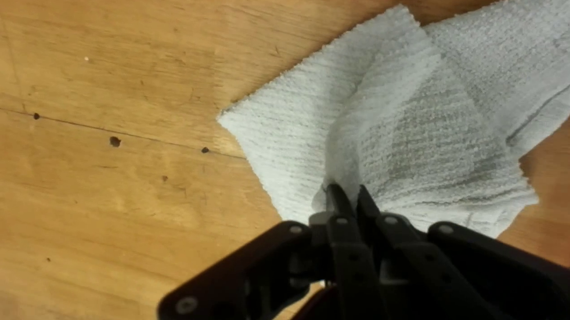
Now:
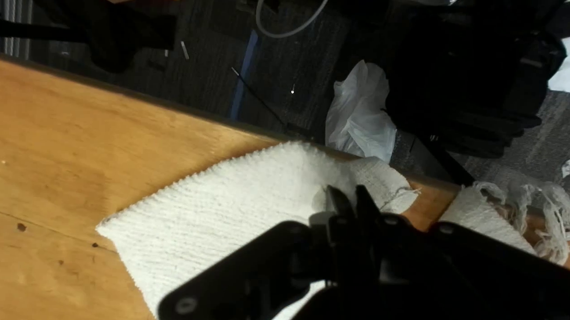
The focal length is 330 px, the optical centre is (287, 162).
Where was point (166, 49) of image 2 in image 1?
out of view
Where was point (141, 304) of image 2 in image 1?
[264, 216]
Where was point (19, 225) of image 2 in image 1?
[112, 139]
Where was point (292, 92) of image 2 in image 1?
hidden
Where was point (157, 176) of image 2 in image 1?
[286, 41]
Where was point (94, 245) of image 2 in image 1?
[204, 150]
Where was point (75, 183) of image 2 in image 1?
[177, 71]
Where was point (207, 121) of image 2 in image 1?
out of view
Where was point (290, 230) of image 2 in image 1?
on the gripper
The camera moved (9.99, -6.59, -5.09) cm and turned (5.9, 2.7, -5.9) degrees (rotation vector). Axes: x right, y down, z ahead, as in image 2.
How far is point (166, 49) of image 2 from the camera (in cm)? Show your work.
Same point in image 1: out of view, so can't triangulate
Estimated depth ≈ 120.2 cm
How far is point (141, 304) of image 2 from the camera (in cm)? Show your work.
Same point in image 1: (264, 216)
Lens distortion: small
Corrected for the turn = (264, 216) rotated by (-5.9, -2.7, 5.9) degrees = (240, 248)
Disparity in x = 240 − 141 = 99 px
Pixels from centre = 240 − 287 = -47 px
Depth = (focal length × move right − pixels from centre × move ahead) / disparity = (330 × 9.99 − (-47) × (-5.09)) / 99 = (3296.7 − 239.23) / 99 = 3057.47 / 99 = 30.9 cm
